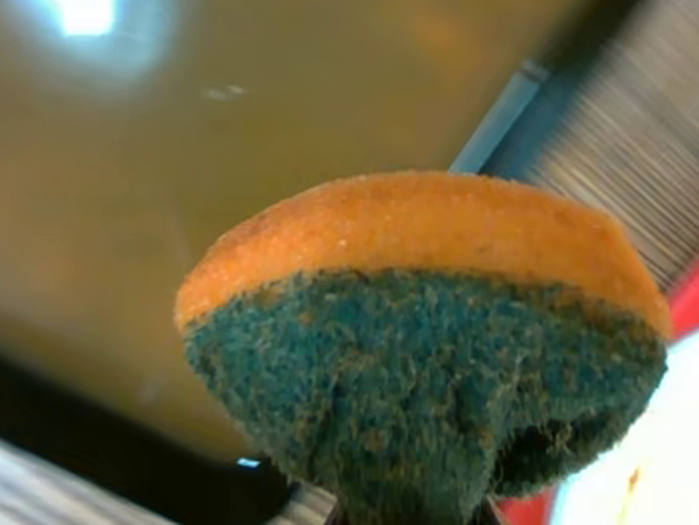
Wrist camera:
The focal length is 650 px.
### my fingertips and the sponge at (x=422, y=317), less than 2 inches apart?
yes

